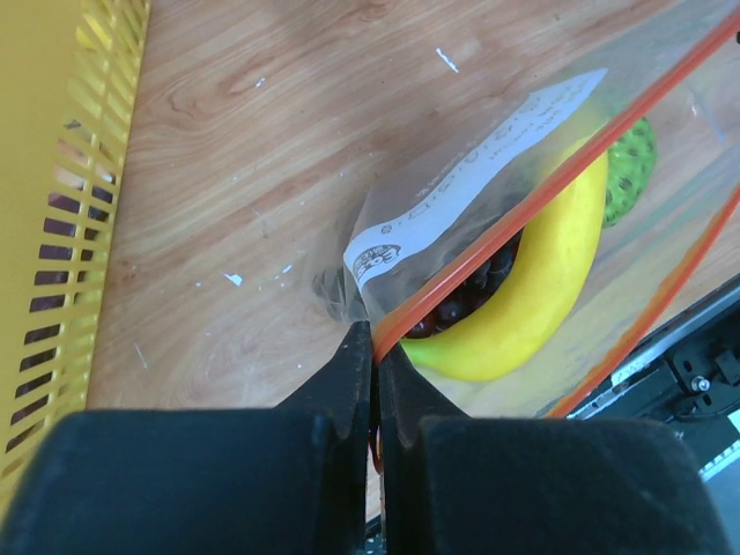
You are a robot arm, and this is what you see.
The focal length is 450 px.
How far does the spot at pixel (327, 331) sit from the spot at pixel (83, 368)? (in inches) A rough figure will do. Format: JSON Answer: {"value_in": 7}
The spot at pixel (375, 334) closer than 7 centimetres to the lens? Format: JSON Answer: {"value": false}
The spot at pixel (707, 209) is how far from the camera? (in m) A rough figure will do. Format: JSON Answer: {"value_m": 0.40}
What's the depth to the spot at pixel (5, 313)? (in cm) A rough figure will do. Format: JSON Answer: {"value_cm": 22}
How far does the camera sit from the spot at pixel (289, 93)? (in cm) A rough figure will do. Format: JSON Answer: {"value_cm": 37}
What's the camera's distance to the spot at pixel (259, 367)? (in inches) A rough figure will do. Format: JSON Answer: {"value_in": 14}
